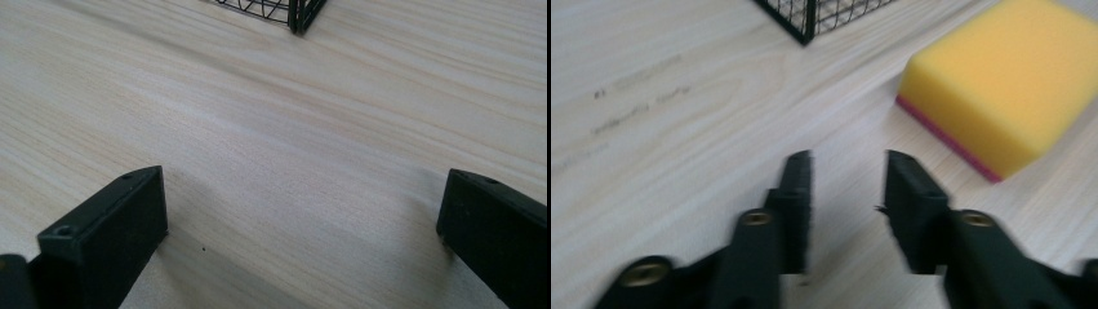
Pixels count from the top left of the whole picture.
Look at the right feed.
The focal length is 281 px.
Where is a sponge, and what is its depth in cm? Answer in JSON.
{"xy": [1004, 84], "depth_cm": 13.3}
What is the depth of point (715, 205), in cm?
12.8
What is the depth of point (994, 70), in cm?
13.7
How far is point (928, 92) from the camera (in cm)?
14.0
